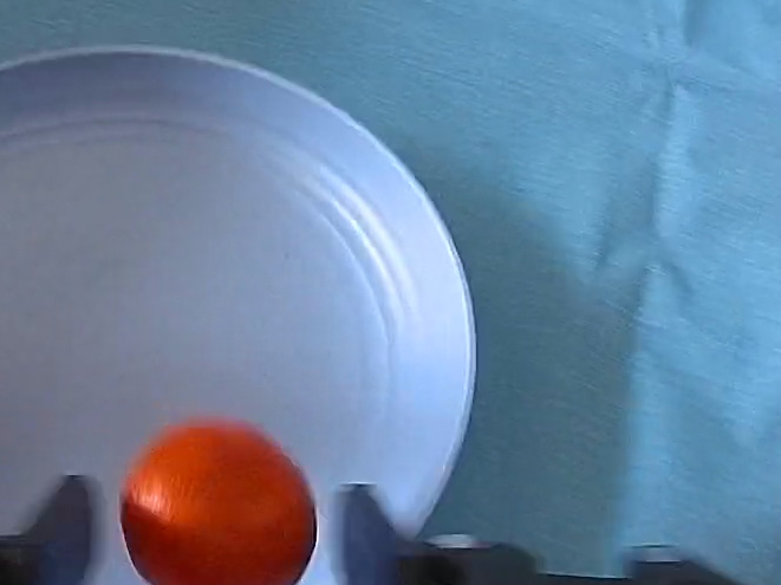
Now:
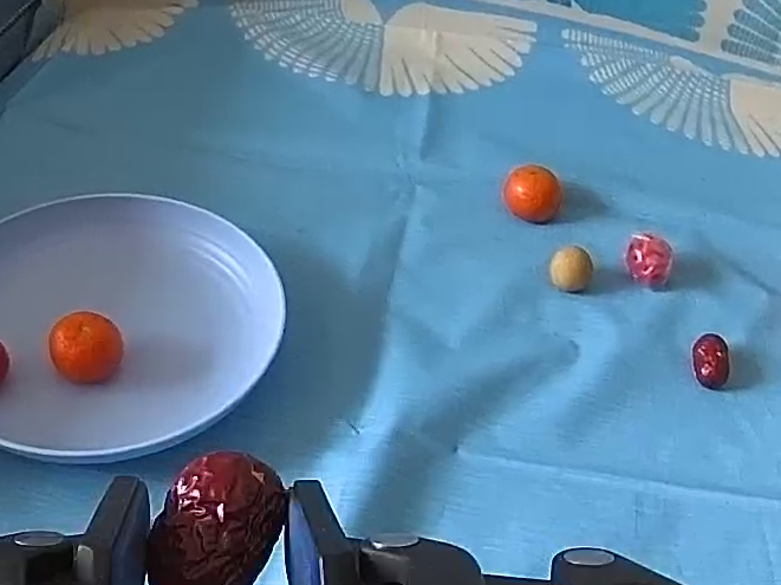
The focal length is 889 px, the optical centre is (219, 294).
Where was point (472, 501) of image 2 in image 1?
out of view
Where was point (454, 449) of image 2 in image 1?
out of view
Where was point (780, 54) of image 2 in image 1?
out of view
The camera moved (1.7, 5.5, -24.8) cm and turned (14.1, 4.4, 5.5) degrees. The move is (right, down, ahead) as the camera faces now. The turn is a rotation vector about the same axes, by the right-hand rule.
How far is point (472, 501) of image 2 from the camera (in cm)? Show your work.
In image 1: out of view, so can't triangulate
Depth ≈ 39.3 cm
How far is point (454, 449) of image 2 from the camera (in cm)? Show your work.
In image 1: out of view, so can't triangulate
Depth ≈ 41.5 cm
